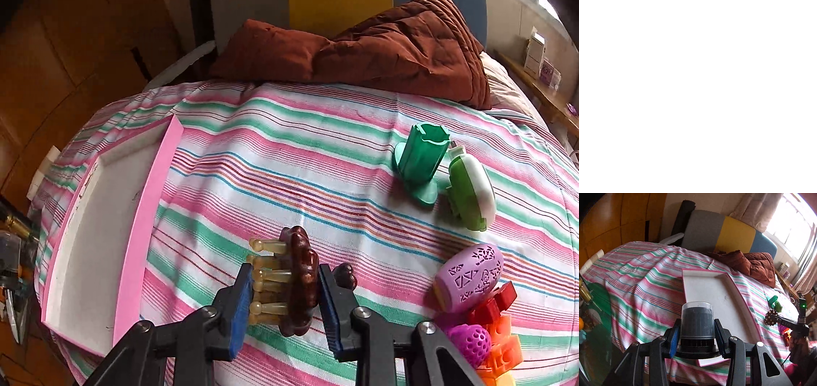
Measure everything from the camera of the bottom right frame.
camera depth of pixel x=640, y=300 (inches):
8.6
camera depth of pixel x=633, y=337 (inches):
5.8
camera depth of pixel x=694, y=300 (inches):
10.4
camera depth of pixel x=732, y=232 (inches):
31.4
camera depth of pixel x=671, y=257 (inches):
16.5
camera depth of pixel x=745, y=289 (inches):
14.3
